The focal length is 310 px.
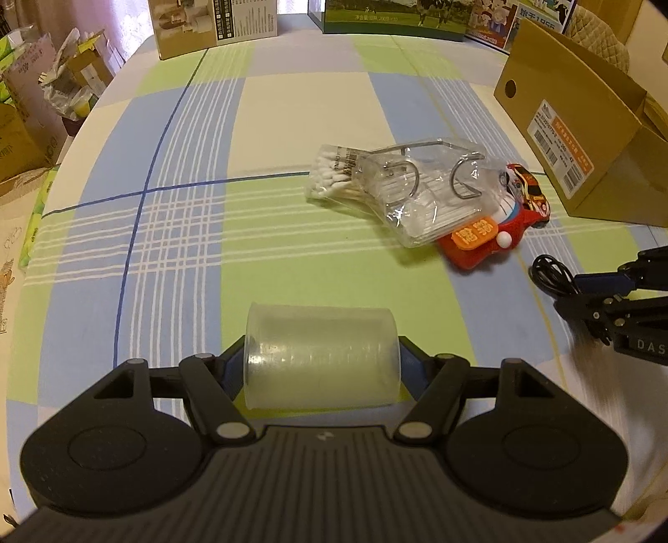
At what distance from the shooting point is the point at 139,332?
16.4 centimetres

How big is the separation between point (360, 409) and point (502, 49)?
0.667m

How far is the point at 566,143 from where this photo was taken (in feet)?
0.719

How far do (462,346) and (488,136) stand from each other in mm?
233

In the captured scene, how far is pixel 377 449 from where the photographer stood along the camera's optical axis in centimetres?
5.5

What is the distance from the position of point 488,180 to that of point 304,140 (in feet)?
0.506

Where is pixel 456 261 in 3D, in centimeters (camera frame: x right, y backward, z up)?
(8.4, -18.9, 0.4)

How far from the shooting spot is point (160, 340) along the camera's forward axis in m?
0.164

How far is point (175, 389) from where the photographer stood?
87 millimetres

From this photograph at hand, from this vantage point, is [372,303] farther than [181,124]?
No

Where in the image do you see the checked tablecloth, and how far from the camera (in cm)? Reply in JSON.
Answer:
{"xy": [188, 250], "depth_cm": 19.5}

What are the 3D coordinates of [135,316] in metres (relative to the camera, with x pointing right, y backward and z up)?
(-0.121, -0.169, -0.031)

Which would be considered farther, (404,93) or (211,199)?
(404,93)

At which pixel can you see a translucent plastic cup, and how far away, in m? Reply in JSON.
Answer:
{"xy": [319, 355], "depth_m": 0.127}

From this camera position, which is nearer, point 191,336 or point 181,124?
point 191,336

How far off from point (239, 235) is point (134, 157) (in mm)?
148

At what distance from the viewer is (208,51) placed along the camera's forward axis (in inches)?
13.48

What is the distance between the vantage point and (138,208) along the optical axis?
0.210 metres

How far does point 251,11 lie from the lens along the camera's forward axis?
0.318 m
